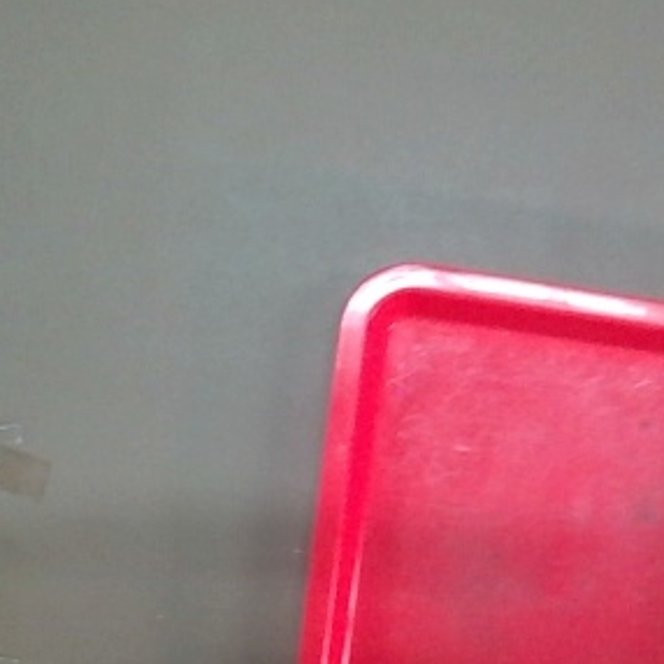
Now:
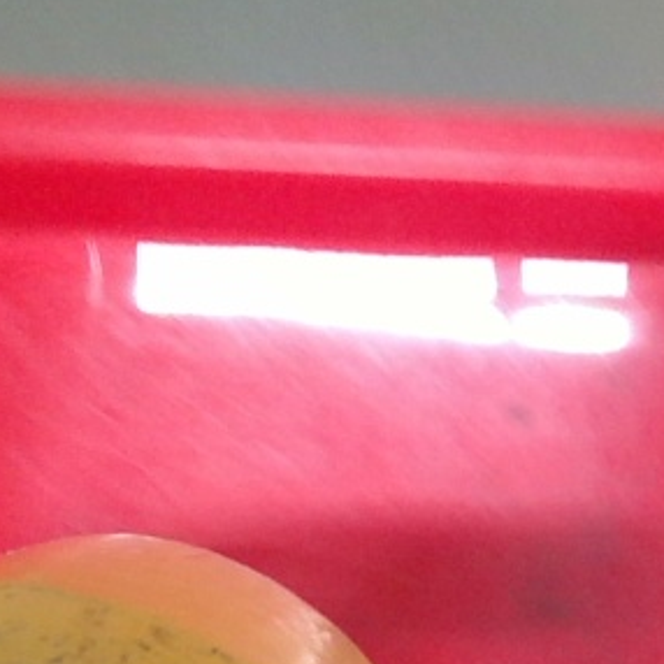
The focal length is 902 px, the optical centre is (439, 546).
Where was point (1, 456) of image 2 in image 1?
[409, 424]
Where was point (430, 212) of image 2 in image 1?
[620, 336]
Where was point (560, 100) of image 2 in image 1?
out of view
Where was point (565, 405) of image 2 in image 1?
out of view
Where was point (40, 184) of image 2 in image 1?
[456, 310]
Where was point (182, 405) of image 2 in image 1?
[494, 408]
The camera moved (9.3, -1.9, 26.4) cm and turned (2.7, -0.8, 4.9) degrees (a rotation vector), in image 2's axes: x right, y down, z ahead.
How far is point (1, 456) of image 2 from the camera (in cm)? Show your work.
Match in image 1: (409, 424)
Lens distortion: small
Without the rotation = (409, 424) rotated by (-2.7, 0.8, -4.9) degrees = (413, 469)
Disparity in x = 413 - 1 = 412 px
Pixels from centre = 413 - 439 = -26 px
Depth = (focal length * move right - pixels from centre * move ahead) / disparity = (902 * 9.3 - (-26) * 26.4) / 412 = (8388.6 - (-686.4)) / 412 = 9075 / 412 = 22.0 cm
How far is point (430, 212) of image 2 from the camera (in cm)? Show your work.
Match in image 1: (620, 336)
Lens distortion: small
Without the rotation = (620, 336) rotated by (-2.7, 0.8, -4.9) degrees = (615, 365)
Disparity in x = 615 - 430 = 185 px
Pixels from centre = 615 - 439 = 176 px
Depth = (focal length * move right - pixels from centre * move ahead) / disparity = (902 * 9.3 - 176 * 26.4) / 185 = (8388.6 - 4646.4) / 185 = 3742.2 / 185 = 20.2 cm
